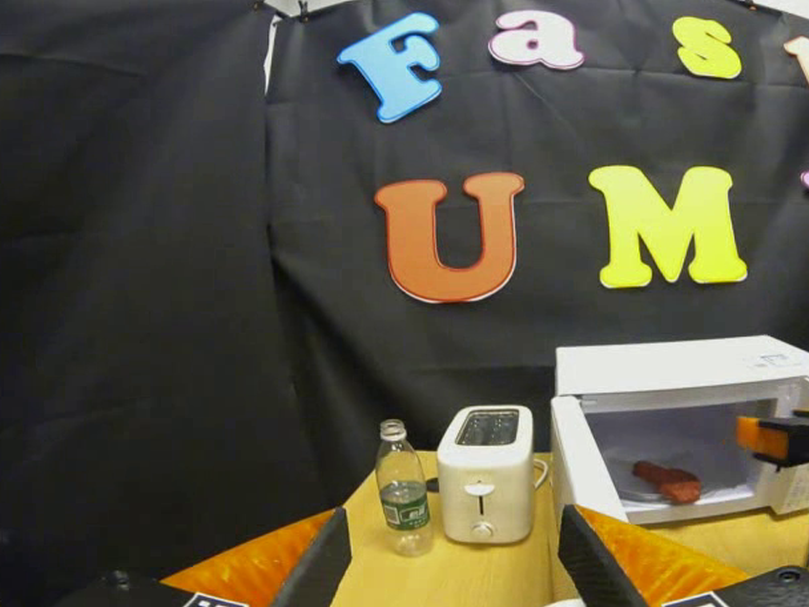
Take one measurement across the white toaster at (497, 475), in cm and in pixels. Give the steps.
Actual span ≈ 11.6 cm
Opposite edges: (438, 475), (534, 475)
Span in the image = 534 - 438 = 96 px
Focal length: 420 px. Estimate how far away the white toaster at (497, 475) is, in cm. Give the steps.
Depth = focal length × actual span / span in the image = 420 × 11.6 / 96 = 50.8 cm
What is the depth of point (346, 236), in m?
0.832
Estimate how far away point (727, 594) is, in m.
0.066
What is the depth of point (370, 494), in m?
0.643
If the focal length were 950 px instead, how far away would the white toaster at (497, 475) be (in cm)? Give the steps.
Depth = focal length × actual span / span in the image = 950 × 11.6 / 96 = 114.8 cm
